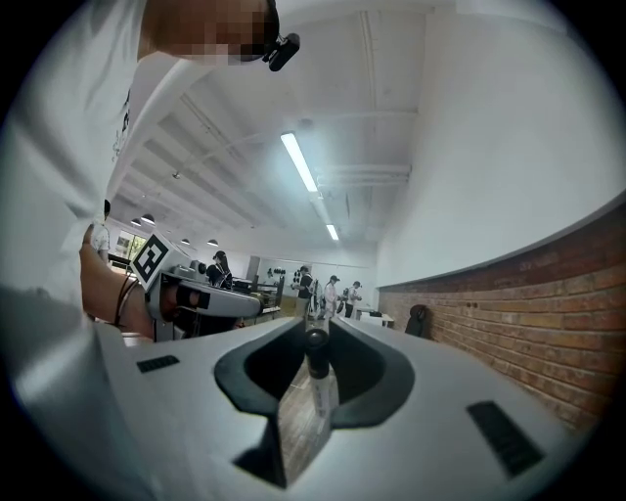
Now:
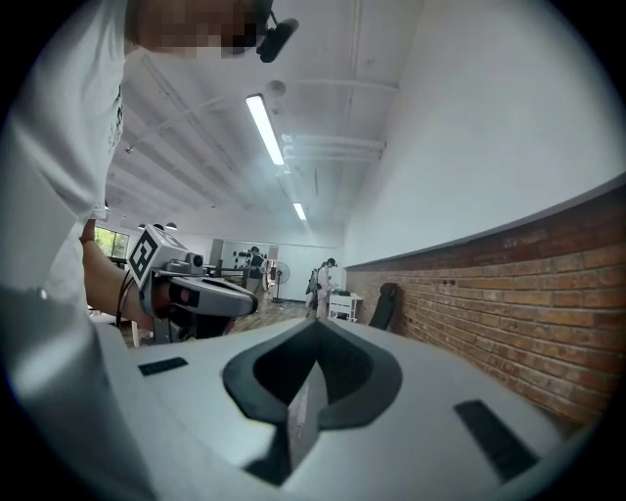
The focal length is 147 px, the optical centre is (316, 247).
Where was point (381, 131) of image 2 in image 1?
[407, 154]
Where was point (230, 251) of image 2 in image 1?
[266, 268]
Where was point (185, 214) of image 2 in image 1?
[226, 233]
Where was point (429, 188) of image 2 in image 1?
[451, 213]
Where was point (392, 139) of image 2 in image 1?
[417, 163]
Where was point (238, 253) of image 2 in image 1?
[273, 270]
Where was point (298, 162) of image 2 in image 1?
[330, 189]
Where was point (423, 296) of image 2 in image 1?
[449, 319]
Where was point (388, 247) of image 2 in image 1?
[417, 269]
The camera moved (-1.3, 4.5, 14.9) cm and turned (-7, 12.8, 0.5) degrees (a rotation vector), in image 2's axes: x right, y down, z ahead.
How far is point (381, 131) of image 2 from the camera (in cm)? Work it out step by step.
In image 1: (407, 154)
Lens distortion: too large to triangulate
Depth by eye ≈ 161.5 cm
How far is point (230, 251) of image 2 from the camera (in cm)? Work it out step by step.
In image 1: (266, 268)
Lens distortion: too large to triangulate
Depth by eye ≈ 491.7 cm
